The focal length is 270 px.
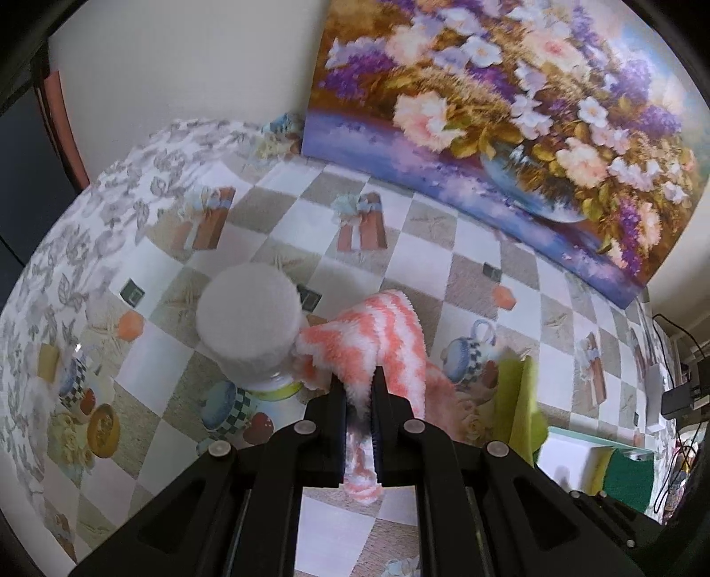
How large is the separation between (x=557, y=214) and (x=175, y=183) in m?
0.524

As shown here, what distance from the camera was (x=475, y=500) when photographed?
0.061 meters

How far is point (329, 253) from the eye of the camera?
0.865 ft

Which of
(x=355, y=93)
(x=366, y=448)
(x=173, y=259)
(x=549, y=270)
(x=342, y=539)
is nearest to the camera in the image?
(x=366, y=448)

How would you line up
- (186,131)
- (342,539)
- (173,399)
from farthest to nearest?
1. (186,131)
2. (173,399)
3. (342,539)

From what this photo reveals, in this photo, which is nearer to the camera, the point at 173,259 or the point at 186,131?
the point at 173,259

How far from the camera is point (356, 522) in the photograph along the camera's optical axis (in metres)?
0.155

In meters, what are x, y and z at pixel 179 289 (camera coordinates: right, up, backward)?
(-0.167, 0.015, -0.221)

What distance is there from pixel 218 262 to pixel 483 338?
268mm

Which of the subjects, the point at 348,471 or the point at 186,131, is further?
the point at 186,131

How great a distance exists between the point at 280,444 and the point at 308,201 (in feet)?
0.917

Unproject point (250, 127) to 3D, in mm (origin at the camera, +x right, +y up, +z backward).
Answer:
(-181, 313, -379)

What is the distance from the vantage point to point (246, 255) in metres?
0.250

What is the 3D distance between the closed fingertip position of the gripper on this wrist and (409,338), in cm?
3.5

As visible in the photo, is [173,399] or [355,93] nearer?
[173,399]

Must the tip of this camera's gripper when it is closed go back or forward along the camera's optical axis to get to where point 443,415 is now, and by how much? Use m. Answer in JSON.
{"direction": "forward", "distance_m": 0.069}

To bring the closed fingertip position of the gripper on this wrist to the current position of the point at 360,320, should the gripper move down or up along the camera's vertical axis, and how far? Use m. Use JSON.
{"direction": "up", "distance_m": 0.028}

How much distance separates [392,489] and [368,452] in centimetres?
10.5

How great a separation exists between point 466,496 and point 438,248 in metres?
0.267

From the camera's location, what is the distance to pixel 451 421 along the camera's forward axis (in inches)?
7.84

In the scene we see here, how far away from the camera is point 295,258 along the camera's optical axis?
0.840 feet

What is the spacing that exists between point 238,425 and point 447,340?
7.51 inches

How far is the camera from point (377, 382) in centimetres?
10.5

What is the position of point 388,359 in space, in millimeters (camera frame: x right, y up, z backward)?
(17, -26, -128)

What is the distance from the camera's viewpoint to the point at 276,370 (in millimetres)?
120

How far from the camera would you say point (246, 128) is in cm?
37.4

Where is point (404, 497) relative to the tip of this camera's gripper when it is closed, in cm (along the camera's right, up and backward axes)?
(3.9, -11.2, -3.8)
